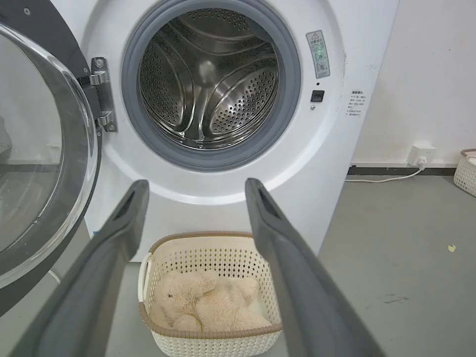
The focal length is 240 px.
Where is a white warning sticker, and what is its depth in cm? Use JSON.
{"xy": [314, 36], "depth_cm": 41.3}
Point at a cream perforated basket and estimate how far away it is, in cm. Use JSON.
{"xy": [221, 252], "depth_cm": 61.8}
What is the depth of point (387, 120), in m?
1.012
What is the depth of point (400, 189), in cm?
103.6
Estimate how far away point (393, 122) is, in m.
1.016
